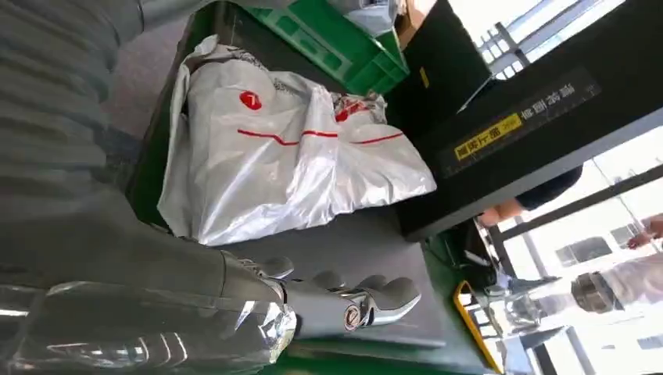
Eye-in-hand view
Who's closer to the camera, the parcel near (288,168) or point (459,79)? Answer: the parcel near (288,168)
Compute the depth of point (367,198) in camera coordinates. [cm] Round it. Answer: 39 cm
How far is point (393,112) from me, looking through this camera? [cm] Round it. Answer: 90 cm
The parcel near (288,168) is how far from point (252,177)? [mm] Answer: 35 mm
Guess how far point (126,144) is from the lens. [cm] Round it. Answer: 115 cm
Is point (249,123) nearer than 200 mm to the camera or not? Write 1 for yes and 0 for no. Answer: 0
